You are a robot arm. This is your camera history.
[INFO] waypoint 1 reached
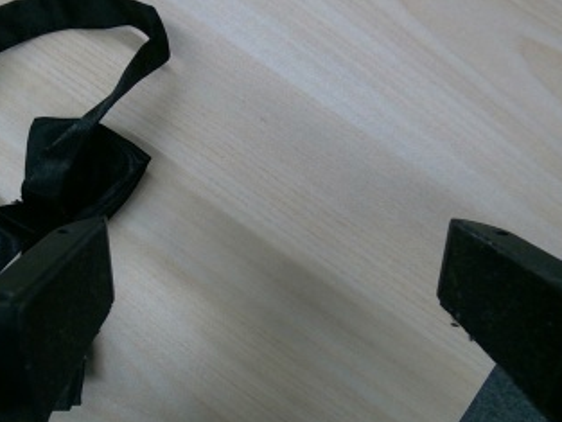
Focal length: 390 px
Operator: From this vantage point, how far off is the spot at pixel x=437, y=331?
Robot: 15 cm.
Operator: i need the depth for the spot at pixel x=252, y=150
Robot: 15 cm.
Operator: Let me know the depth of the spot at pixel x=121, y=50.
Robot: 14 cm.
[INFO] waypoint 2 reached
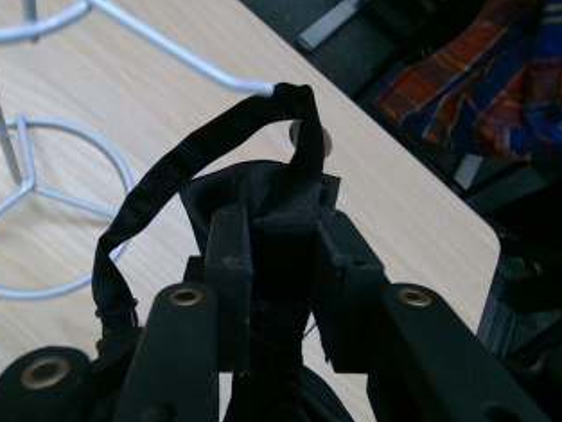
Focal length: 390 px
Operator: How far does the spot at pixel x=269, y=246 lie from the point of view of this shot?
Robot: 9 cm.
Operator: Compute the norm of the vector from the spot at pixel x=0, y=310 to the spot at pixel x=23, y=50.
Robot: 21 cm.
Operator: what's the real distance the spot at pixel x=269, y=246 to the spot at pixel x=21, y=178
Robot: 22 cm.
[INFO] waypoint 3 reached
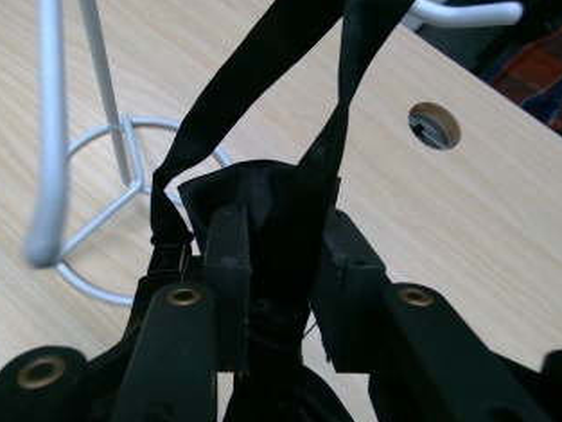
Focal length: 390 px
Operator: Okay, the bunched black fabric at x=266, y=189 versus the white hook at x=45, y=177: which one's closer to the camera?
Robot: The bunched black fabric.
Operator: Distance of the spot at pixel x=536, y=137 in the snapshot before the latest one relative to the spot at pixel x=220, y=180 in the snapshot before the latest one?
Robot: 90 cm.
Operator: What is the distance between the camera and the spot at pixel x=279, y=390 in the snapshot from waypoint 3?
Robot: 9 cm.
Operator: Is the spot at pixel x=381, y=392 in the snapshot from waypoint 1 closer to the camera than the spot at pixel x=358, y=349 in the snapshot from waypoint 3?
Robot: No.
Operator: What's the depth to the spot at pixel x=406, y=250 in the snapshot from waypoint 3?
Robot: 30 cm.
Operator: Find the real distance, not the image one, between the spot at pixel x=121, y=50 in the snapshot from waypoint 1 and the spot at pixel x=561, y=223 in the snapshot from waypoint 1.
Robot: 18 cm.
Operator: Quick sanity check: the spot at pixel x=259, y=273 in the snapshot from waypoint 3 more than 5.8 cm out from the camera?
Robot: Yes.
